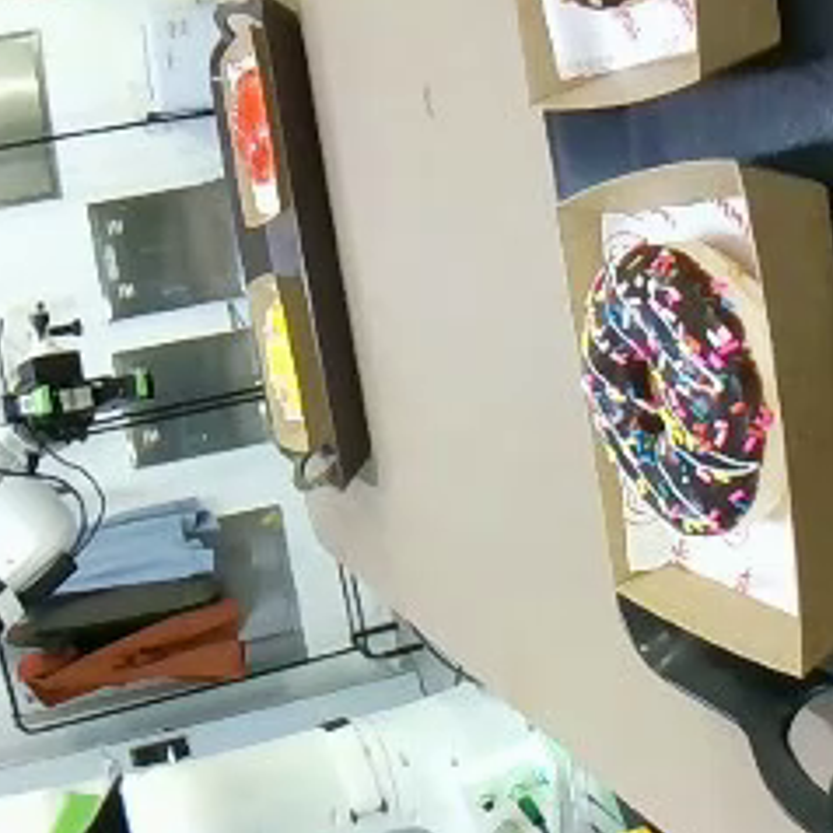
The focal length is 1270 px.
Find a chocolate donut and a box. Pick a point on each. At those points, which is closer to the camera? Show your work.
Chocolate donut: at (677, 397), depth ≈ 37.8 cm
Box: at (792, 246), depth ≈ 33.3 cm
Compare the depths: 33.3 < 37.8
Answer: box
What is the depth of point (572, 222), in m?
0.420
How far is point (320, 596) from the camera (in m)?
4.557
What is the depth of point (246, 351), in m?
4.428
